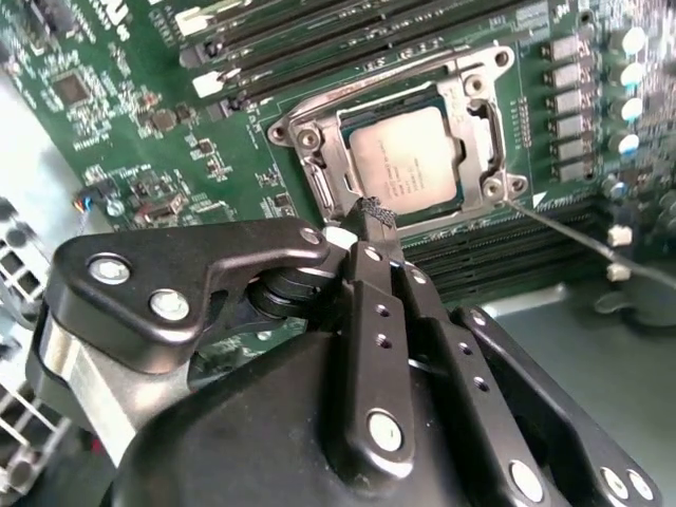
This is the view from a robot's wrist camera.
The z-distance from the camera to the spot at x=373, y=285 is 0.103 m.
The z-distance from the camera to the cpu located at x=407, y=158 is 0.176 m.
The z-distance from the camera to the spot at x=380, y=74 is 0.165 m.
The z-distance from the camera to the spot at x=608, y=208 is 0.182 m.
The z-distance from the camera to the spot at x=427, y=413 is 0.081 m.
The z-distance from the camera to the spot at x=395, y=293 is 0.122 m.
